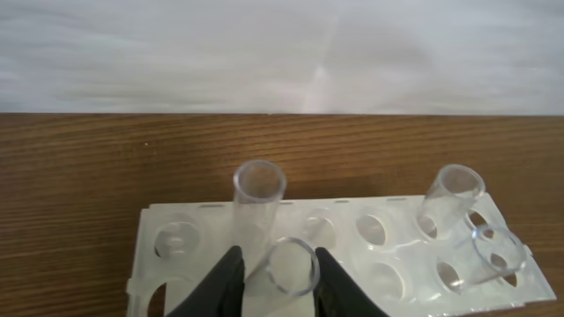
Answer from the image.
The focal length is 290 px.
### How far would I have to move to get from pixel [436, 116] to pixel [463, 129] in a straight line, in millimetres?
Around 33 mm, point to point.

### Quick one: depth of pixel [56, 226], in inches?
Estimated at 7.8 in.

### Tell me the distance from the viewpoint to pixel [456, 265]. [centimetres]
13.0 cm, roughly.

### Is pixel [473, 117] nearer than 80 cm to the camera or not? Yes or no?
Yes.

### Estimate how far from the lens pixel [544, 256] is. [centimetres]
Roughly 25.2 cm from the viewpoint.

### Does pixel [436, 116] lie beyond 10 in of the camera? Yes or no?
Yes.

